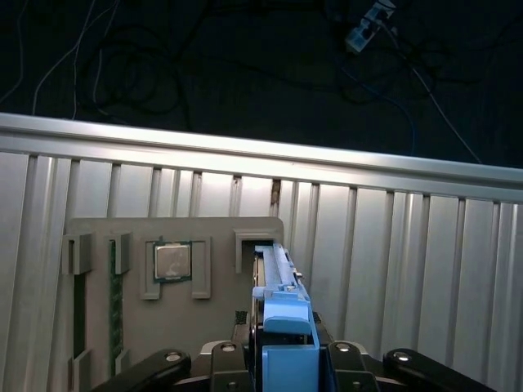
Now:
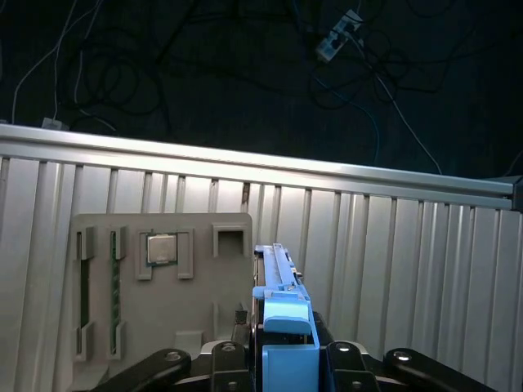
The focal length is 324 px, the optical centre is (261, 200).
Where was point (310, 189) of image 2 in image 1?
[355, 188]
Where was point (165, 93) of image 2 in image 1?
[185, 90]
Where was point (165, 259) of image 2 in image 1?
[176, 274]
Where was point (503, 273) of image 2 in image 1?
out of view
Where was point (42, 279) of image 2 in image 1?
[31, 297]
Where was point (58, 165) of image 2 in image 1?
[51, 159]
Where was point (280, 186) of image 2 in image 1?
[318, 184]
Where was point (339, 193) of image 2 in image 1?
[392, 192]
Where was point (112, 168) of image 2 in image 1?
[114, 163]
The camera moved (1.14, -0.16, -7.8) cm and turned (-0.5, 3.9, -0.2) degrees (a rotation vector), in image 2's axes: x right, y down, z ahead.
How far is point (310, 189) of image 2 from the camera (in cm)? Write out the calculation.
Same point in image 1: (355, 188)
Lens distortion: small
Corrected for the turn = (355, 188) rotated by (0.5, -3.9, 0.2) degrees = (332, 186)
Shift in x = 332 - 310 = 22 px
Pixels from centre = 332 - 261 = 71 px
Depth = (focal length · move right - pixels from centre · move ahead) / shift = (324 · 1.14 - 71 · (-7.8)) / 22 = (369.36 - (-553.8)) / 22 = 923.16 / 22 = 42.0 cm
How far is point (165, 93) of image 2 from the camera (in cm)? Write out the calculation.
Same point in image 1: (185, 90)
Lens distortion: small
Corrected for the turn = (185, 90) rotated by (0.5, -3.9, 0.2) degrees = (161, 84)
Shift in y = 84 - 93 = -9 px, too small to triangulate
Depth by eye ≈ 121.5 cm
